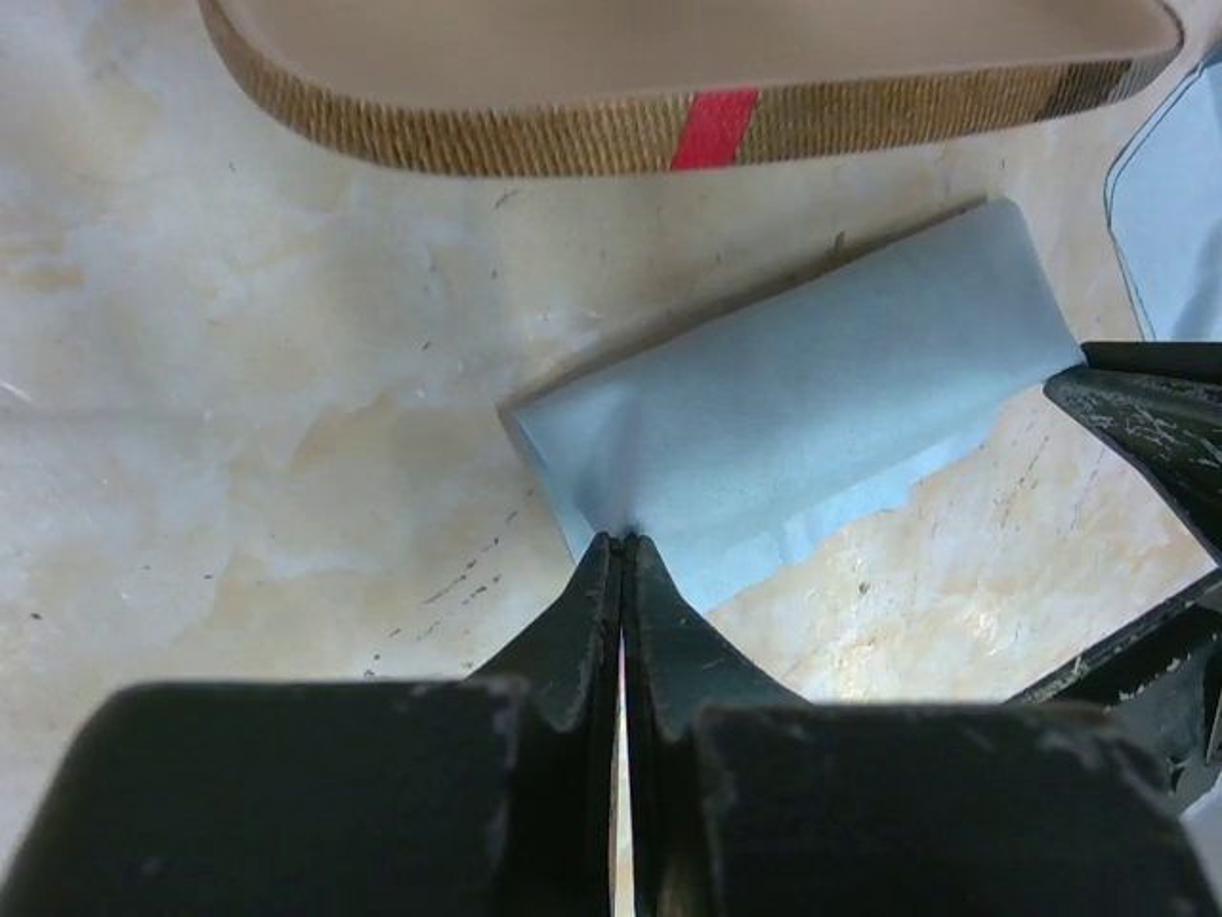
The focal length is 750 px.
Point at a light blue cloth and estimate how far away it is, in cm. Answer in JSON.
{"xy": [791, 419], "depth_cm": 15.4}
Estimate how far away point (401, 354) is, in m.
0.136
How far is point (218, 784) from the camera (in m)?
0.031
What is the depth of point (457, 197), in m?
0.131
